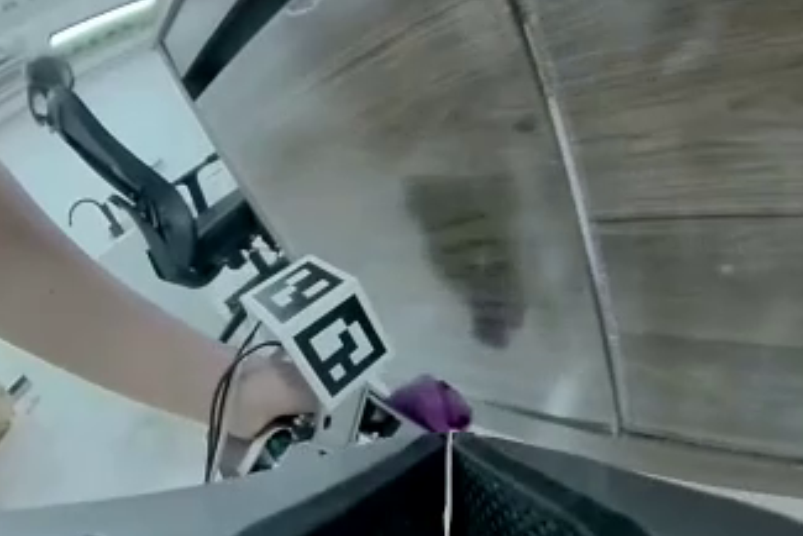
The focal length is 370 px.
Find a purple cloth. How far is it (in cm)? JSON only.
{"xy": [426, 401], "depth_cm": 33.1}
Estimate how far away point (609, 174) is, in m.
0.19
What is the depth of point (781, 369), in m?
0.20
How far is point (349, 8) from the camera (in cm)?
19.7
